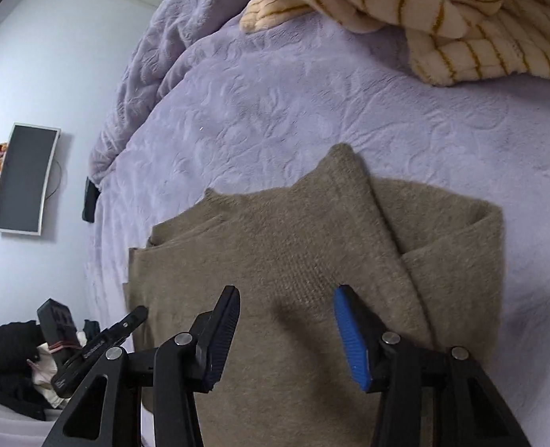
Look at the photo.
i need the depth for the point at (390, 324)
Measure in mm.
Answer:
about 93 millimetres
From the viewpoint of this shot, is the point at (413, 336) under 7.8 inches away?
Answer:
yes
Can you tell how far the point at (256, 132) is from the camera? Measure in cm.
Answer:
about 19.2 centimetres
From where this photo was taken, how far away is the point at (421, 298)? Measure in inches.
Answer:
about 3.4 inches
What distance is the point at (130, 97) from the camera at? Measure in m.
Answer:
about 0.389 metres
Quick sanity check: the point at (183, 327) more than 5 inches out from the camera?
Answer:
yes
